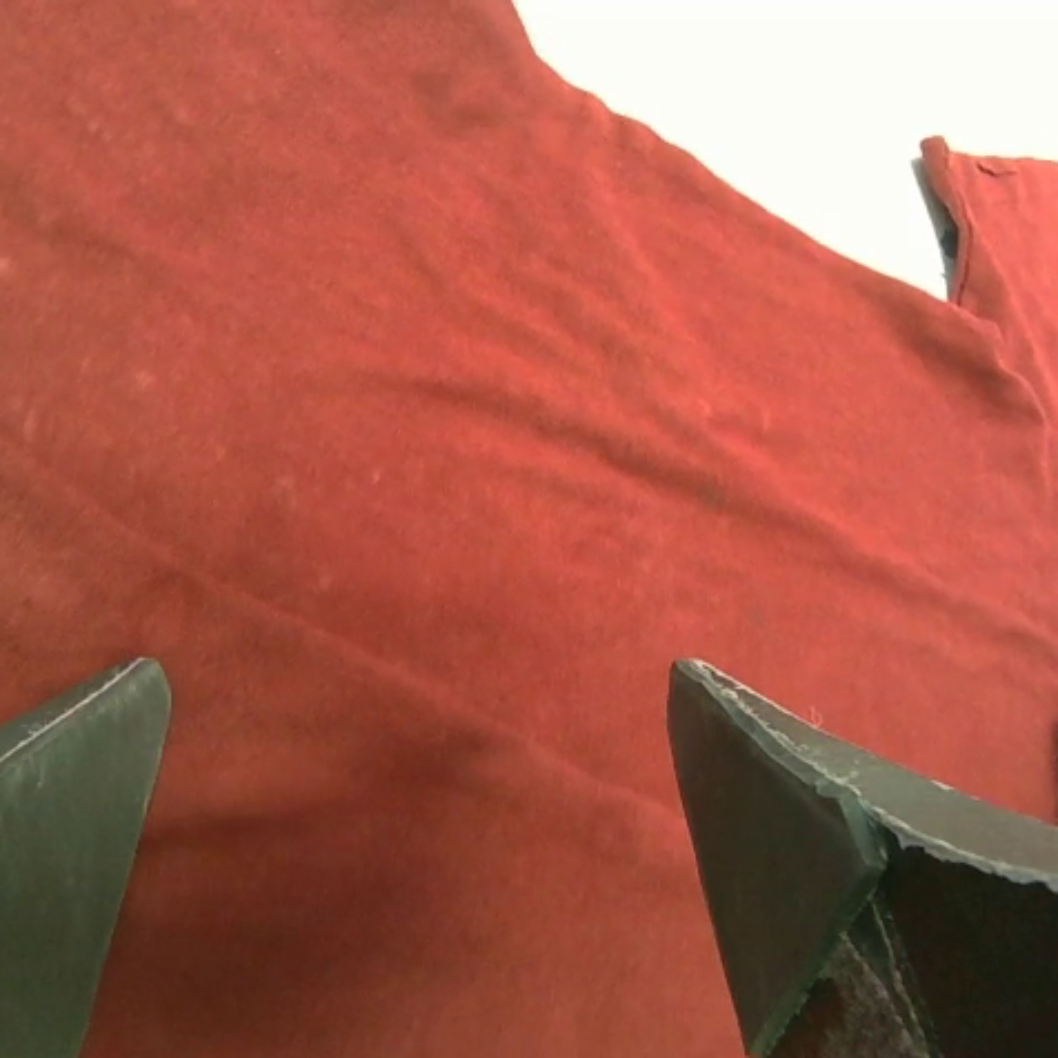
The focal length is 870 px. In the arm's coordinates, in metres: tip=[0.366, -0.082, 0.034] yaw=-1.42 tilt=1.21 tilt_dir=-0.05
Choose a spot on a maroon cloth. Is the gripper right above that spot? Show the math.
Maroon cloth: pixel (281, 350)
Spot straight below the gripper: (359, 701)
Error right in the picture ~ -0.022 m
Error up in the picture ~ 0.071 m
Picture right, in the arm's axes = (cos(yaw), sin(yaw)) = (cos(-1.42), sin(-1.42)) = (0.150, -0.989)
Picture up, in the arm's axes = (-sin(yaw), cos(yaw)) = (0.989, 0.150)
Move = error right * picture right + error up * picture up = -0.022 * (0.150, -0.989) + 0.071 * (0.989, 0.150) = (0.067, 0.032) m
New position = tip + move = (0.366, -0.082) + (0.067, 0.032) = (0.433, -0.050) m
Distance to move = sqrt(0.067**2 + 0.032**2) = 0.074 m
Lined up (within 0.02 m)? 0.074 >= 0.02, so no
